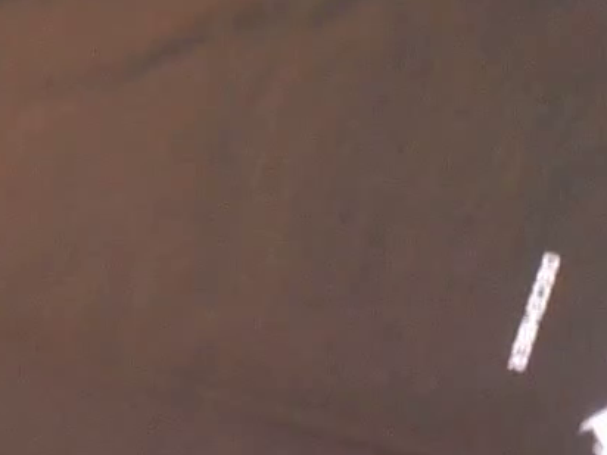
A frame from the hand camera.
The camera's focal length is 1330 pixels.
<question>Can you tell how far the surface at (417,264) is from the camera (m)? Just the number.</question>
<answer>0.33</answer>
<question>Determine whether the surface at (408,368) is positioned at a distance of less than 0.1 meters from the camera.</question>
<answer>no</answer>
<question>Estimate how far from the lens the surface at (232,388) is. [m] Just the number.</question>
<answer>0.34</answer>
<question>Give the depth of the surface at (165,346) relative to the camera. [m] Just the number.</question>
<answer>0.35</answer>
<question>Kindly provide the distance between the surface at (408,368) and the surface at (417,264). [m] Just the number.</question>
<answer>0.03</answer>
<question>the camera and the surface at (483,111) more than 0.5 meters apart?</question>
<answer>no</answer>
